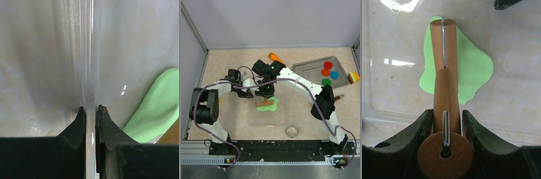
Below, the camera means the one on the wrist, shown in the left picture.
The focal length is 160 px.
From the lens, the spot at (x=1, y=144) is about 3.3 cm away.
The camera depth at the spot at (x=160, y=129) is 23.1 cm.
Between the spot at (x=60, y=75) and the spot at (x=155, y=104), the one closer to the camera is the spot at (x=60, y=75).
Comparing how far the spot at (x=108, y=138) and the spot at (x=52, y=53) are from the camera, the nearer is the spot at (x=108, y=138).
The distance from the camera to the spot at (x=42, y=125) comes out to 13.9 cm.
